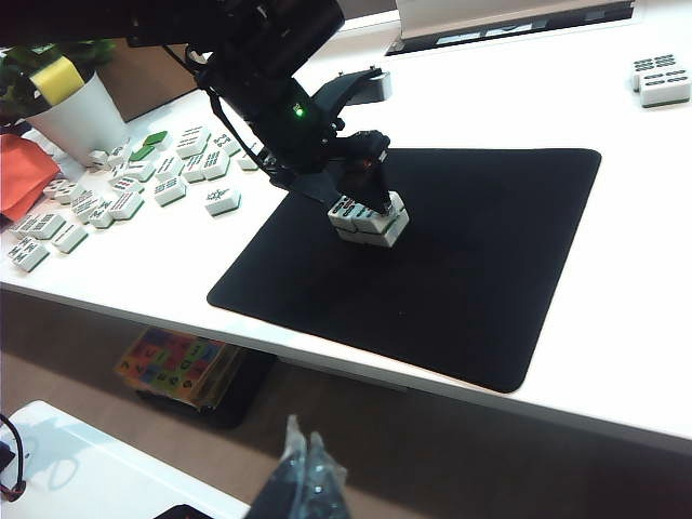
The distance of the point at (261, 36) from the white plant pot at (76, 119) is about 70.3 cm.
The distance of the black mat at (466, 260) from the white table at (627, 324) is about 14.6 cm.
The distance of the point at (541, 342) from the point at (631, 464) is about 82.3 cm.
The distance of the point at (464, 488) from the point at (466, 348) is about 81.7 cm.
The distance of the point at (446, 97) from the point at (132, 278) is about 49.4 cm.
With the white table at (627, 324) set to zero depth, the black mat at (466, 260) sits at 9.7 cm.
In camera coordinates, the white plant pot at (76, 119) has a depth of 90.9 cm.
